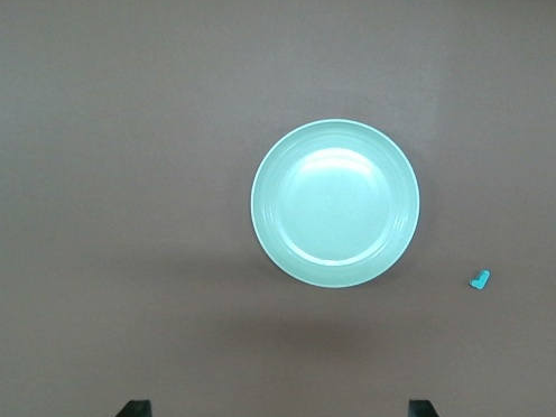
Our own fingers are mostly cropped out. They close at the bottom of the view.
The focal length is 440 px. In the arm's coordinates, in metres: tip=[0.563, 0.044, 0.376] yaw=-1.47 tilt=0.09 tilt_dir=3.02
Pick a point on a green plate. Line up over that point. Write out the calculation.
Green plate: pixel (335, 194)
Where the gripper would land: (306, 241)
Error right in the image ≈ 0.037 m
Error up in the image ≈ 0.056 m
Image right, in the arm's axes = (cos(yaw), sin(yaw)) = (cos(-1.47), sin(-1.47)) = (0.101, -0.995)
Image up, in the arm's axes = (-sin(yaw), cos(yaw)) = (0.995, 0.101)
Move = error right · image right + error up · image up = 0.037 · (0.101, -0.995) + 0.056 · (0.995, 0.101) = (0.059, -0.031) m
New position = tip + move = (0.563, 0.044) + (0.059, -0.031) = (0.622, 0.013) m
Length of the move = √(0.059² + (-0.031)²) = 0.067 m
Lined up already (within 0.02 m)? 0.067 ≥ 0.02, so no
